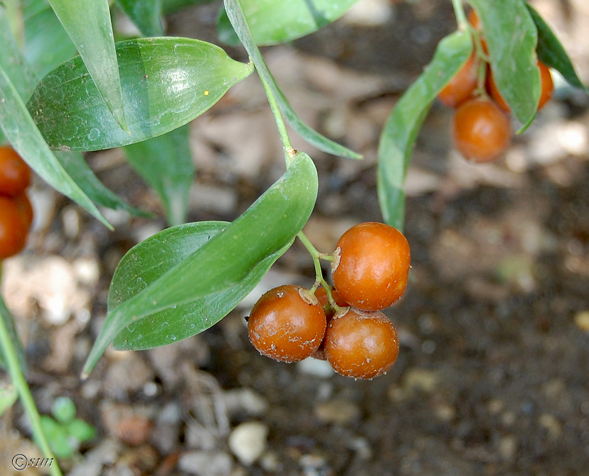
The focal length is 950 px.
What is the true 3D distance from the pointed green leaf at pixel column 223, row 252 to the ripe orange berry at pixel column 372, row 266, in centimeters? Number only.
2.2
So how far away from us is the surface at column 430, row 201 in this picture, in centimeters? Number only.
29.7
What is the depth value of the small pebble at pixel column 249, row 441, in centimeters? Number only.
23.1
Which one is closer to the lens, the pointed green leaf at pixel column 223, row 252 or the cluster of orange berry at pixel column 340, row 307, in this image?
pointed green leaf
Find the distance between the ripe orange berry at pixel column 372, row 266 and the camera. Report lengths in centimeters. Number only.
13.0
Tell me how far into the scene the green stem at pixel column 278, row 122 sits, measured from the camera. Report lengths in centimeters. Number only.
14.0
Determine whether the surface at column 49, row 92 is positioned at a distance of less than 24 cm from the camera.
Yes.
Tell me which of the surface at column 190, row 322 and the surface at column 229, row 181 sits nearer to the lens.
surface at column 190, row 322
